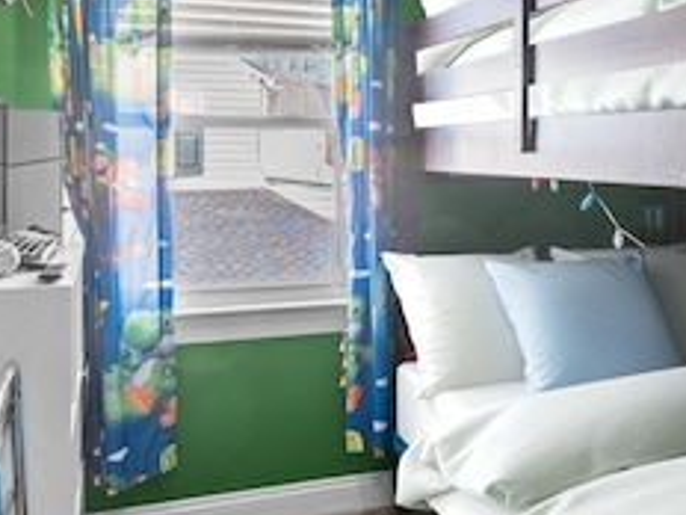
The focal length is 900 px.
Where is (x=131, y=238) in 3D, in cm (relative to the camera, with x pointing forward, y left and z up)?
(304, 64, 7)

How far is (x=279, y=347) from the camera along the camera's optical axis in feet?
10.9

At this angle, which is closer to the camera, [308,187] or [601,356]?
[601,356]

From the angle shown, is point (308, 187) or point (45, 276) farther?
point (308, 187)

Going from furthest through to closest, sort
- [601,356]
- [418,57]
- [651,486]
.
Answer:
[418,57]
[601,356]
[651,486]

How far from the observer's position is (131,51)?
9.83 feet

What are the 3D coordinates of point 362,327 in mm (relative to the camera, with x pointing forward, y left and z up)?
(3243, -88, -235)

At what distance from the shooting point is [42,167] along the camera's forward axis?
2639 millimetres

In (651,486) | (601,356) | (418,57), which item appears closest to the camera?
(651,486)

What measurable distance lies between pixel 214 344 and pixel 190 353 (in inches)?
3.1

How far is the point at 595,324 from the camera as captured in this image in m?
2.67

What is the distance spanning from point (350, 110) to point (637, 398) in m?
1.52

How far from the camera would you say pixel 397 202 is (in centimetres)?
326

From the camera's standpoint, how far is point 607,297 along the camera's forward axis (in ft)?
9.03

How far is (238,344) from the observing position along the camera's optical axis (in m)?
3.28

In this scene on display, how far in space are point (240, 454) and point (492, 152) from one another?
4.95 ft

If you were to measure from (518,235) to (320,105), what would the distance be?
90 cm

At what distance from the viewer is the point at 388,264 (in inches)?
125

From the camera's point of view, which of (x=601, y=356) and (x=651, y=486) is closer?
(x=651, y=486)

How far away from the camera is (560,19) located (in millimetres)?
1898

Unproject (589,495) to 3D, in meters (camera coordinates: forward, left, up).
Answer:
(1.91, -0.53, -0.50)

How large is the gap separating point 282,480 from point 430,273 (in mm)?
930

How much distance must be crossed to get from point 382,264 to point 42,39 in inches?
51.6
